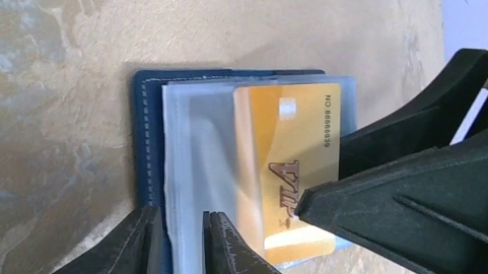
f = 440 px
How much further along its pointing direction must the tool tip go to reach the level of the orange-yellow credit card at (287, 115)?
6.1 cm.
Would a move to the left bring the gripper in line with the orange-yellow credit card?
No.
